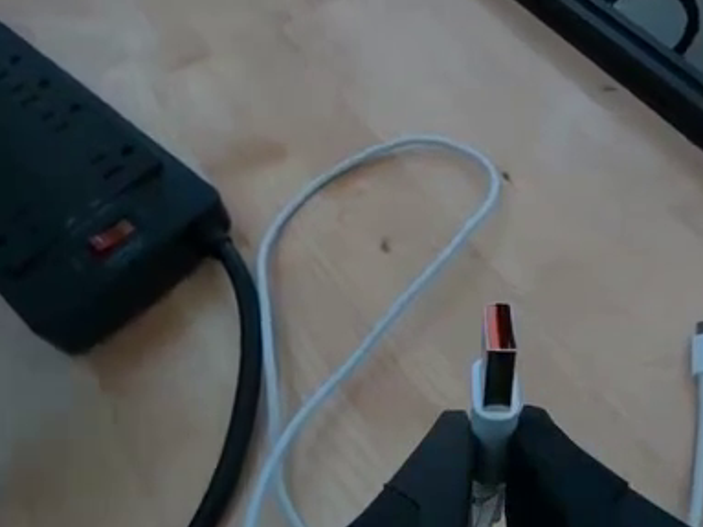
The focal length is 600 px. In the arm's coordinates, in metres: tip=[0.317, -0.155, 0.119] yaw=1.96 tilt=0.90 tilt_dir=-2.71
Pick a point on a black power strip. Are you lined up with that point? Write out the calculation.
Black power strip: pixel (74, 202)
Spot straight below the gripper: (486, 434)
Offset right in the picture ≈ -0.179 m
Offset up in the picture ≈ 0.151 m
Picture right, in the arm's axes = (cos(yaw), sin(yaw)) = (cos(1.96), sin(1.96)) = (-0.379, 0.925)
Picture up, in the arm's axes = (-sin(yaw), cos(yaw)) = (-0.925, -0.379)
Move = offset right × picture right + offset up × picture up = -0.179 × (-0.379, 0.925) + 0.151 × (-0.925, -0.379) = (-0.072, -0.223) m
Goal = tip + move = (0.317, -0.155) + (-0.072, -0.223) = (0.245, -0.378) m
Distance to move = √((-0.072)² + (-0.223)²) = 0.234 m
Lined up (within 0.02 m)? 0.234 ≥ 0.02, so no
